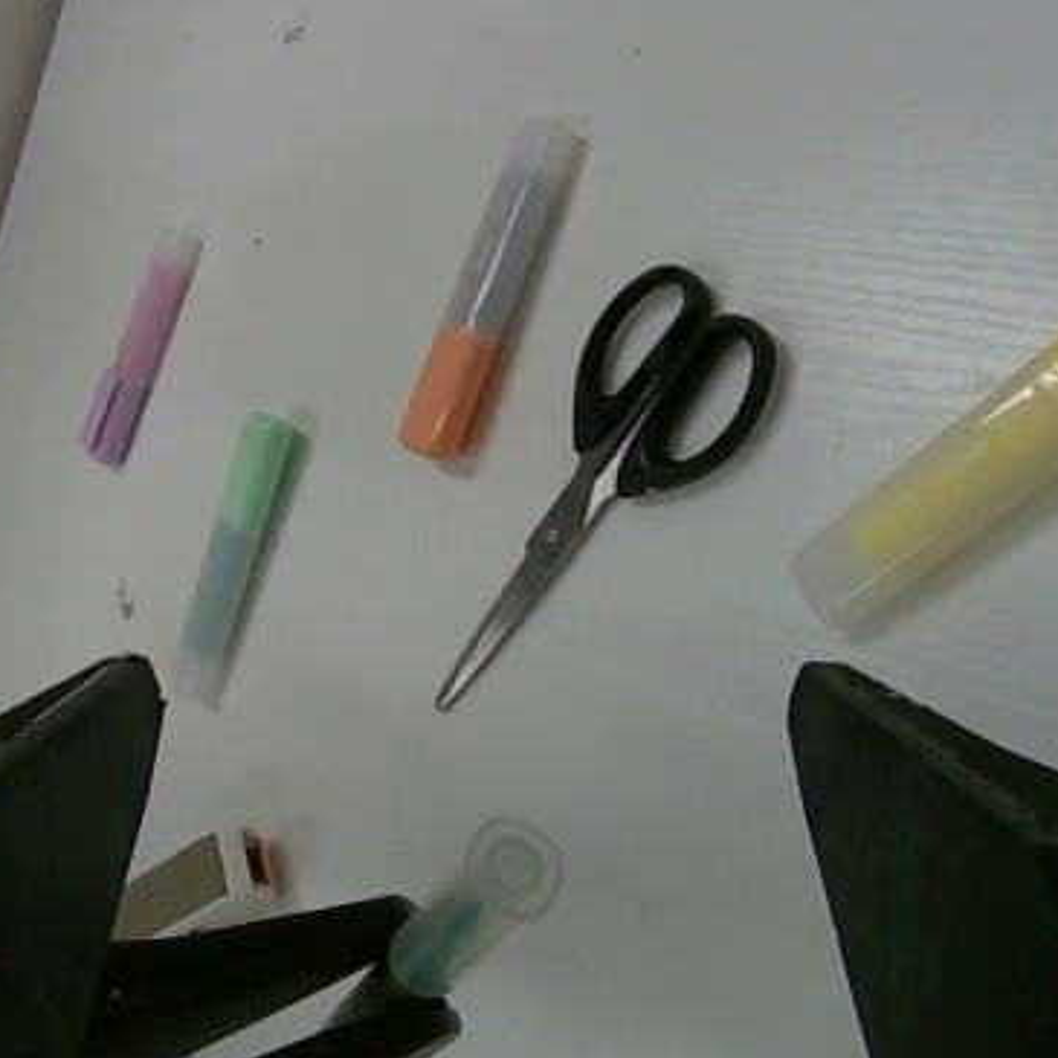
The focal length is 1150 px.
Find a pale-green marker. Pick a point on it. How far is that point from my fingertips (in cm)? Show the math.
Where the fingertips would meet: at (468, 685), depth ≈ 14.9 cm
Pale-green marker: at (242, 546), depth ≈ 44.9 cm
Ahead = object depth - fingertip depth = 44.9 - 14.9 = 30.0 cm
Right of the fingertips ≈ -8.9 cm
Down from the fingertips ≈ -1.3 cm
Distance = sqrt(ahead^2 + right^2 + down^2) = sqrt(30.0^2 + (-8.9)^2 + (-1.3)^2) = 31.3 cm
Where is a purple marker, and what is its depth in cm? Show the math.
Position in the image: (140, 343)
Edges: (97, 463), (179, 233)
Apparent size = sqrt((179 - 97)^2 + (463 - 233)^2) = 244 px
Real size ≈ 11.6 cm
Depth = focal length * real size / apparent size = 1150 * 11.6 / 244 = 54.7 cm
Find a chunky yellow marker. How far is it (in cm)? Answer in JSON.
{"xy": [1044, 430], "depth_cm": 24.3}
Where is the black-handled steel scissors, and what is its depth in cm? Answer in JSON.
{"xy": [639, 430], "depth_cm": 32.7}
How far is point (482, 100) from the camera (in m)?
0.414
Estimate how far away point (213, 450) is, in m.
0.498
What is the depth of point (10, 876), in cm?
10.4
